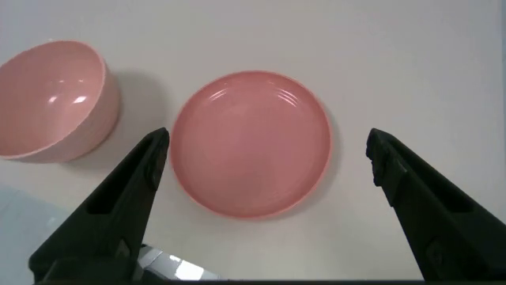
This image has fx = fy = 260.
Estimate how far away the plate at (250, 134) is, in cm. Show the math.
Physical size ≈ 16.2 cm
Edges: (250, 70), (250, 218)
Apparent size = 218 - 70 = 148 px
Depth = focal length × physical size / apparent size = 260 × 16.2 / 148 = 28.5 cm
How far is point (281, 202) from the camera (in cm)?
24.7
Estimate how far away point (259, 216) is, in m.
0.24
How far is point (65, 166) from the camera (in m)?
0.30
